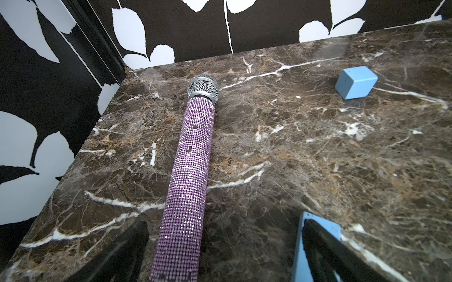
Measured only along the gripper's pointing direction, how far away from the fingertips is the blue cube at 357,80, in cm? 15.5
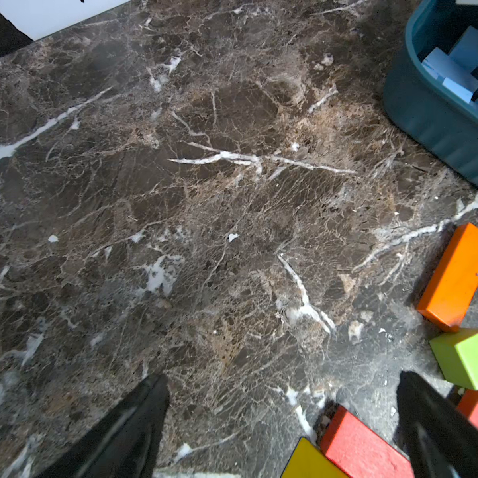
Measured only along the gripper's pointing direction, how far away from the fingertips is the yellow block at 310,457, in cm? 3.4
